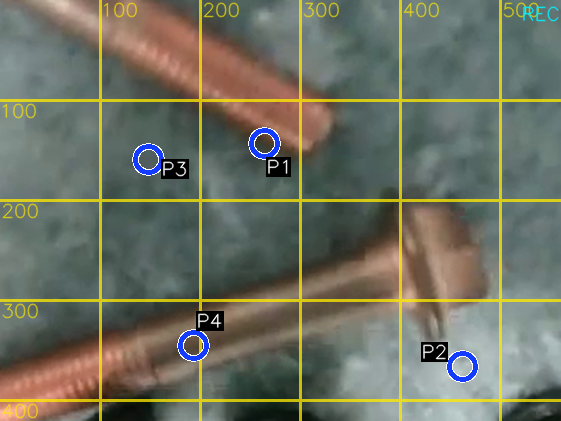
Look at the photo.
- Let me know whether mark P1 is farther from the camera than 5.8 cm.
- yes
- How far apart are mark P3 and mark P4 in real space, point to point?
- roughly 2.6 cm
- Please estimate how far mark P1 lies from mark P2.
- roughly 4.5 cm
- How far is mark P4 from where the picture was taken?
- roughly 10.9 cm
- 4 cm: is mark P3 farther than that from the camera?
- yes
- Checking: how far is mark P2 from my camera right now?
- roughly 12.0 cm
